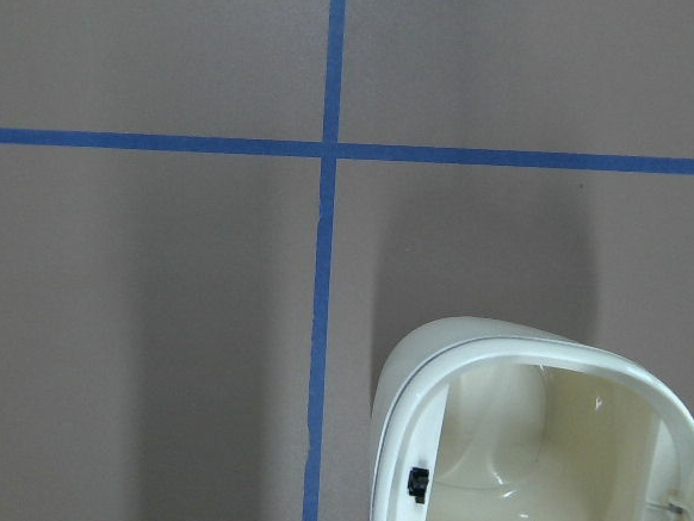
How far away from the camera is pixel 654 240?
1.191 ft

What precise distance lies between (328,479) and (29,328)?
8.84 inches

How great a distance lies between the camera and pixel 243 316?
1.196ft

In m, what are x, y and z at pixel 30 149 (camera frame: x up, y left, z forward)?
(0.074, 0.211, 0.363)

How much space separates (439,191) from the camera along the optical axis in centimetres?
36.2

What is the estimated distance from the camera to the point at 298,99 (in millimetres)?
361

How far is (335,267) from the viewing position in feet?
1.192

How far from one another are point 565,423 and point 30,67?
1.367ft

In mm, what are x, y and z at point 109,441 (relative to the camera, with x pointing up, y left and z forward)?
(-122, 160, 367)

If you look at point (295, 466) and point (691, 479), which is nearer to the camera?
point (691, 479)

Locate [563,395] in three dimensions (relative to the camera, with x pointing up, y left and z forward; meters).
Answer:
(-0.085, -0.136, 0.348)

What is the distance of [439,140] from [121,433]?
0.288 metres

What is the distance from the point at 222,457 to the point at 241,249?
13.9 cm

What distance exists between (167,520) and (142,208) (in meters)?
0.210

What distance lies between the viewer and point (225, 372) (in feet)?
1.199

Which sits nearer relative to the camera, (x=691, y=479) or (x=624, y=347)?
(x=691, y=479)

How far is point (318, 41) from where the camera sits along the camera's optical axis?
1.180ft

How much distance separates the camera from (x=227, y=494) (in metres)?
0.367

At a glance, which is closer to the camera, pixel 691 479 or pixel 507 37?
pixel 691 479

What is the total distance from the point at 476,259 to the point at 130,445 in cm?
26.2

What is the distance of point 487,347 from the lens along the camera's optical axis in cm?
22.6
